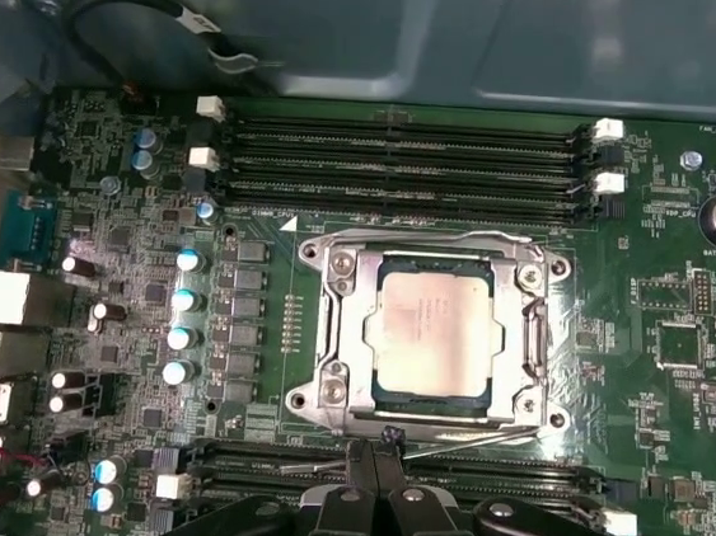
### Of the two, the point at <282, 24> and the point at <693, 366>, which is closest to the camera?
Should be the point at <282, 24>.

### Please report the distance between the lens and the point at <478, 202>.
Somewhere near 19.8 centimetres.

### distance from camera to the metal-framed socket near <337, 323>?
Looks like 18.6 centimetres.

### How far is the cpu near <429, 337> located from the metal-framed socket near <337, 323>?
Somewhere around 3.4 centimetres.

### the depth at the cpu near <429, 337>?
Maybe 18.3 centimetres.

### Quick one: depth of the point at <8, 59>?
Roughly 14.4 centimetres from the viewpoint.

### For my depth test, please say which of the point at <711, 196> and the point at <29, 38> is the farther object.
That would be the point at <711, 196>.

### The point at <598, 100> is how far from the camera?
That's 19.8 centimetres.

